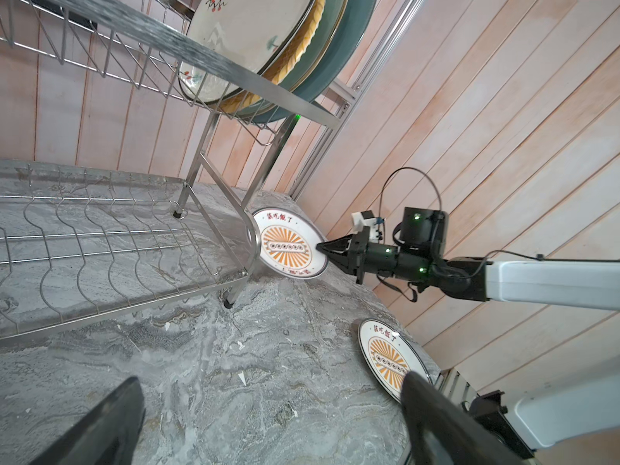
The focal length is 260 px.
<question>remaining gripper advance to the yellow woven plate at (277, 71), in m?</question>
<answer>~0.232 meters.</answer>
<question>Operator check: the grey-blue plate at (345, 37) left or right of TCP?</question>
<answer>Right.</answer>
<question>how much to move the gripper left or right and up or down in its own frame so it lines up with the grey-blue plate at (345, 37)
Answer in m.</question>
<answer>0.075 meters right; 0.138 meters up.</answer>
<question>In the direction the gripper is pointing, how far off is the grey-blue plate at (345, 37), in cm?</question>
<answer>~24.3 centimeters.</answer>
